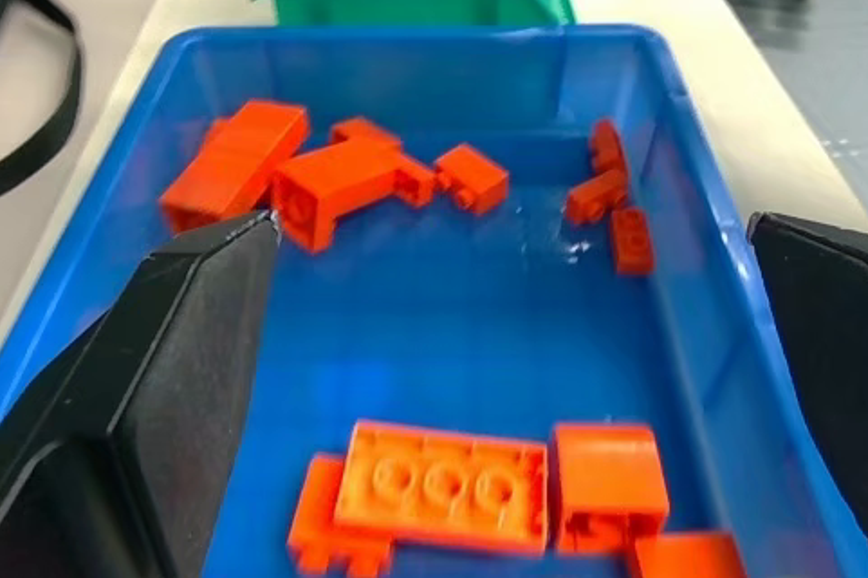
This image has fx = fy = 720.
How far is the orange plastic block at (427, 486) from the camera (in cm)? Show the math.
Actual size ≈ 5.8 cm
Edges: (344, 476), (546, 501)
Size in pixels = sqrt((546 - 344)^2 + (501 - 476)^2) = 204 px
Distance = focal length * actual size / size in pixels = 720 * 5.8 / 204 = 20.5 cm
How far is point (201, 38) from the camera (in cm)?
32.6
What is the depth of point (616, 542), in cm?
20.8
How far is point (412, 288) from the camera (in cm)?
28.5
